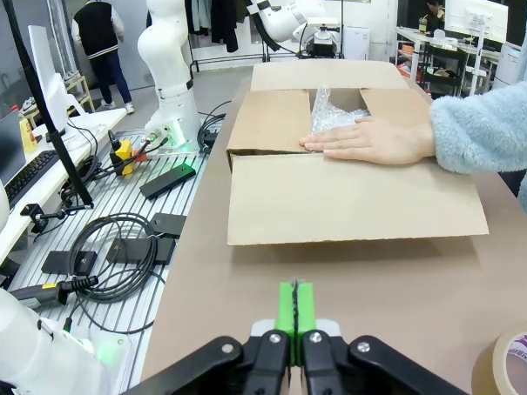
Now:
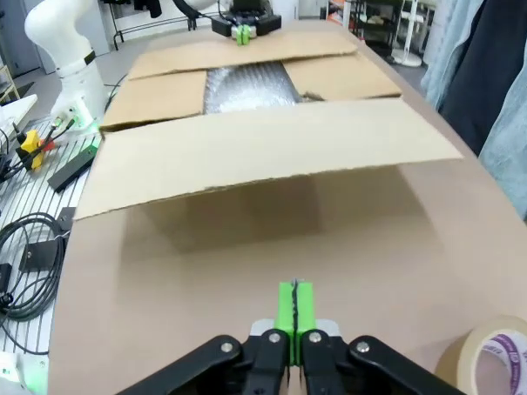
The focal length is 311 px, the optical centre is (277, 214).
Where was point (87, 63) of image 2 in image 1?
[188, 89]
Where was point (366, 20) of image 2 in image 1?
[432, 72]
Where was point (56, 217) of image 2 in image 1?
[149, 220]
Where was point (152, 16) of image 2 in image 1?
[229, 50]
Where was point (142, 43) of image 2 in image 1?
[219, 75]
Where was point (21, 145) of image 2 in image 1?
[115, 152]
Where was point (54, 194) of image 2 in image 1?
[146, 200]
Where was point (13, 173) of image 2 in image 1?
[102, 175]
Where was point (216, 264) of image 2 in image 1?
[312, 267]
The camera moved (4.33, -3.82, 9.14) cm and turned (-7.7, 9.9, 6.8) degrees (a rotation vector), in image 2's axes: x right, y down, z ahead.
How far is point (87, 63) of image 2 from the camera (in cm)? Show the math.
Match in image 1: (188, 89)
Lens distortion: too large to triangulate
Depth by eye ~ 64.0 cm
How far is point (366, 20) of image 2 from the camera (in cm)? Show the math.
Match in image 1: (432, 72)
Lens distortion: too large to triangulate
Depth by eye ~ 240.8 cm
